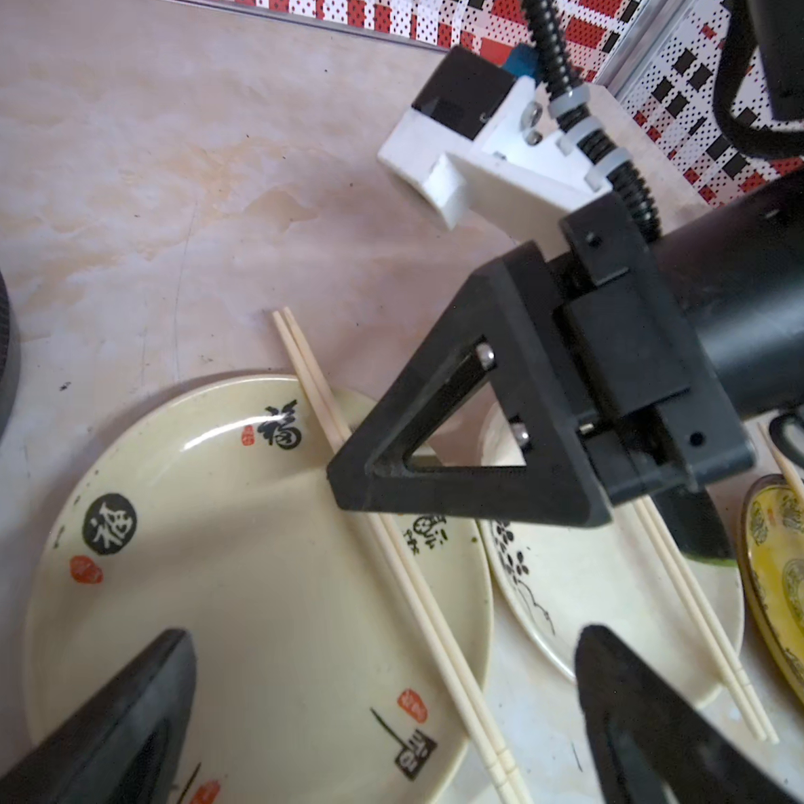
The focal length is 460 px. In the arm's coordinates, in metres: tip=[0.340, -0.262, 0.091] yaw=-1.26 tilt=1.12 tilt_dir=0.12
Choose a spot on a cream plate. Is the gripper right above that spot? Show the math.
Cream plate: at (201, 537)
Spot straight below the gripper: (303, 683)
Gap right in the picture ≈ -0.042 m
Gap up in the picture ≈ 0.041 m
Picture right, in the arm's axes = (cos(yaw), sin(yaw)) = (cos(-1.26), sin(-1.26)) = (0.306, -0.952)
Picture up, in the arm's axes = (-sin(yaw), cos(yaw)) = (0.952, 0.306)
Move = gap right × picture right + gap up × picture up = -0.042 × (0.306, -0.952) + 0.041 × (0.952, 0.306) = (0.026, 0.053) m
Goal = tip + move = (0.340, -0.262) + (0.026, 0.053) = (0.366, -0.209) m
Length of the move = √(0.026² + 0.053²) = 0.059 m
Lined up (within 0.02 m)? 0.059 ≥ 0.02, so no
